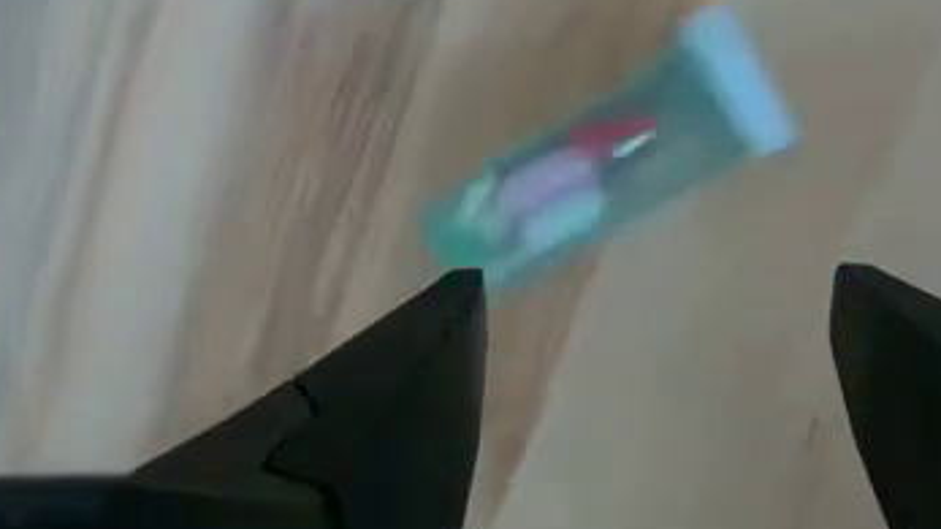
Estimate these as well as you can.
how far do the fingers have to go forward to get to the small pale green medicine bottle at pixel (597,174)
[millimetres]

It's 60mm.

